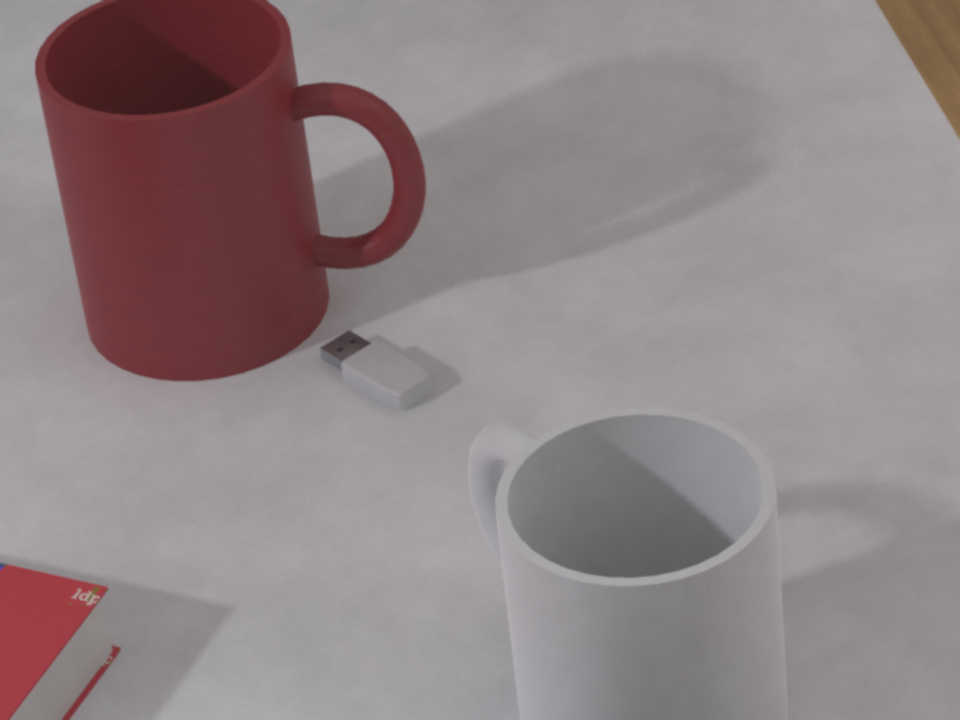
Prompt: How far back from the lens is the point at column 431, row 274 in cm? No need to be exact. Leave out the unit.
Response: 105

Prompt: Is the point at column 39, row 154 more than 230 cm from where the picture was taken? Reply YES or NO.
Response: NO

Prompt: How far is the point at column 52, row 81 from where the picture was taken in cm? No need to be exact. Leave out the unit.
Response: 100

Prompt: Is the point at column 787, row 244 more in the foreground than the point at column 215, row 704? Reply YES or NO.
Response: NO

